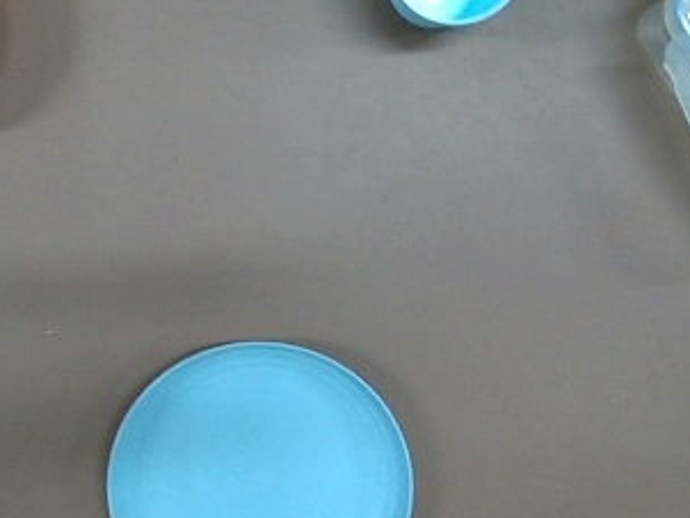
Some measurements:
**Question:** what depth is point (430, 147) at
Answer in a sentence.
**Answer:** The camera depth at point (430, 147) is 57.7 centimeters.

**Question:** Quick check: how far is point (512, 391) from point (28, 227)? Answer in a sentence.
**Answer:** The Euclidean distance from point (512, 391) to point (28, 227) measures 33.8 centimeters.

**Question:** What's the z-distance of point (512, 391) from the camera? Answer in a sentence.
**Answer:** The camera is separated from point (512, 391) by 59.5 centimeters.

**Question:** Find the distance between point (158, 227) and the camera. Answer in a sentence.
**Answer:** Seen from the camera, point (158, 227) lies at a depth of 57.3 centimeters.

